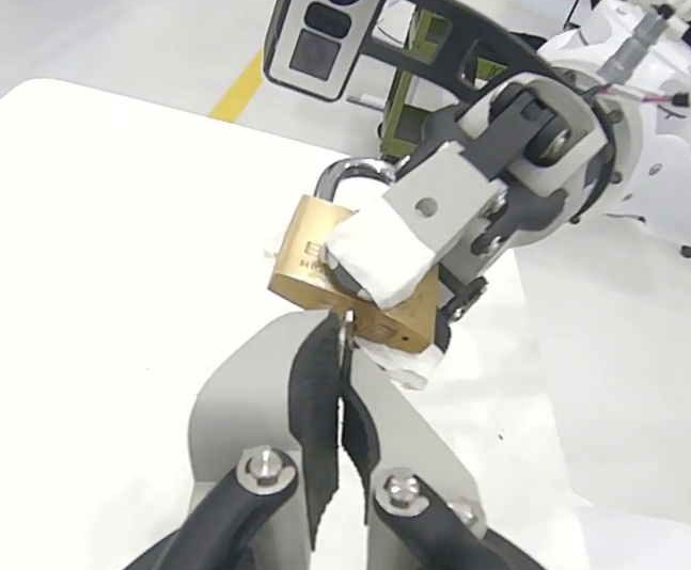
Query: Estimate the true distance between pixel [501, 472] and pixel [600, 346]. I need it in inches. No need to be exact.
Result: Approximately 56 in.
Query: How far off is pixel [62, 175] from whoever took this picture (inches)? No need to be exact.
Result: Approximately 19 in.
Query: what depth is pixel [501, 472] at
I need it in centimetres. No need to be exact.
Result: Approximately 37 cm.
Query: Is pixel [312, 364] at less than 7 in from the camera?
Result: Yes.
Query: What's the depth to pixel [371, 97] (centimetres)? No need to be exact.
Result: Approximately 237 cm.
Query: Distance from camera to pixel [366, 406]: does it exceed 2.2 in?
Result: Yes.
